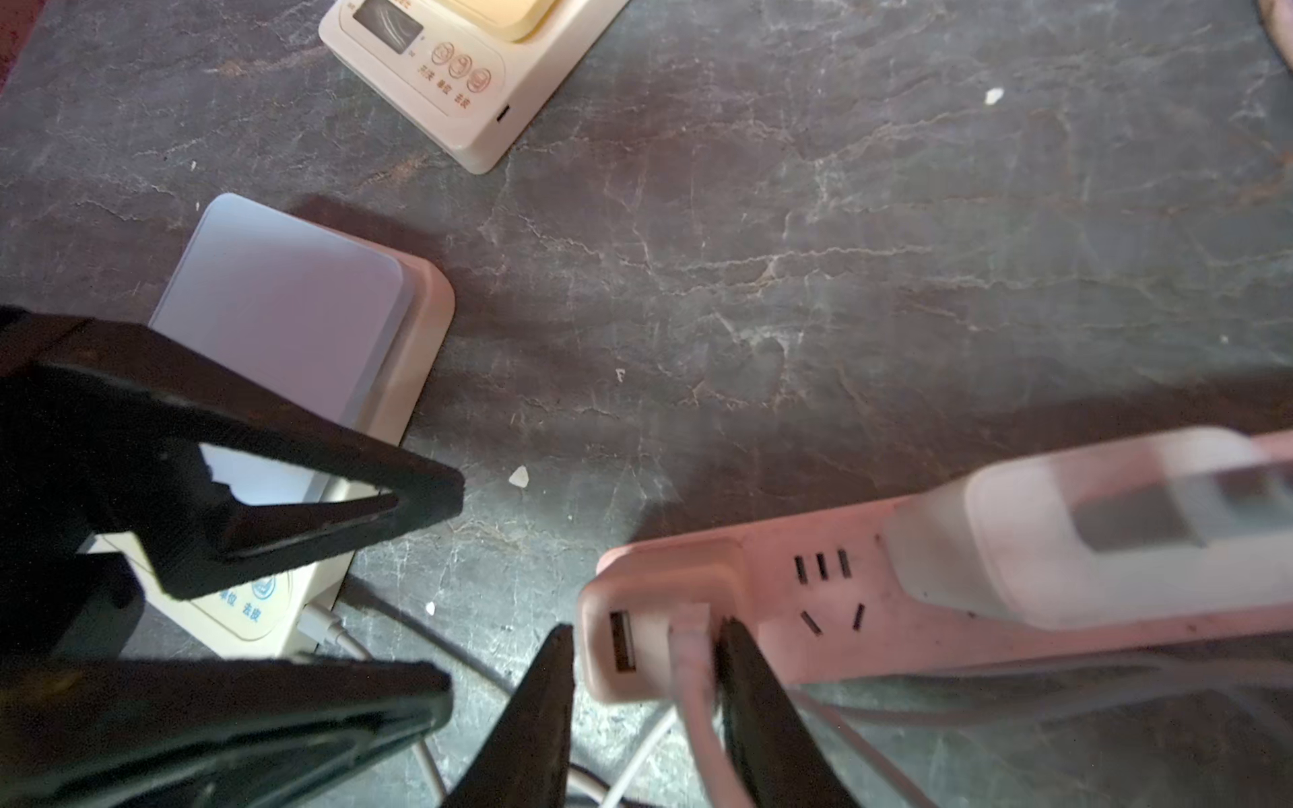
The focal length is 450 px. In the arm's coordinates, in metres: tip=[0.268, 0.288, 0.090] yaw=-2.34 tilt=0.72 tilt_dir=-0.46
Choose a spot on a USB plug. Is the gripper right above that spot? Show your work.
USB plug: pixel (688, 631)
Spot straight below the gripper: (648, 645)
Offset right in the picture ≈ 0.011 m
Offset up in the picture ≈ 0.007 m
Picture right, in the arm's axes = (cos(yaw), sin(yaw)) = (cos(-2.34), sin(-2.34)) = (-0.696, -0.718)
Picture up, in the arm's axes = (-sin(yaw), cos(yaw)) = (0.718, -0.696)
Move = offset right × picture right + offset up × picture up = 0.011 × (-0.696, -0.718) + 0.007 × (0.718, -0.696) = (-0.003, -0.013) m
New position = tip + move = (0.268, 0.288) + (-0.003, -0.013) = (0.265, 0.275) m
Distance to move = √((-0.003)² + (-0.013)²) = 0.013 m
Lined up (within 0.02 m)? 0.013 < 0.02, so yes
